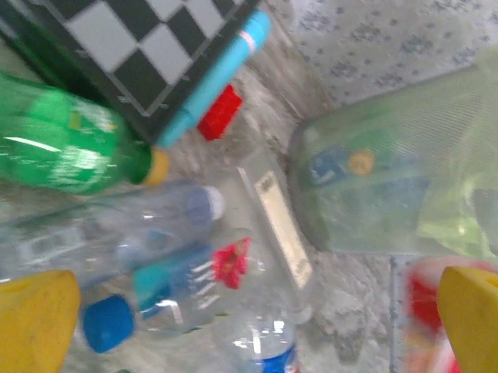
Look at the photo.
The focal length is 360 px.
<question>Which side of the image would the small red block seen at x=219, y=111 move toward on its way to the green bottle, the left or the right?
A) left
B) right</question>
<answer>A)</answer>
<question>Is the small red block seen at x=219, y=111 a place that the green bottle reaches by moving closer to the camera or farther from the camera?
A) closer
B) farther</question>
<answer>B)</answer>
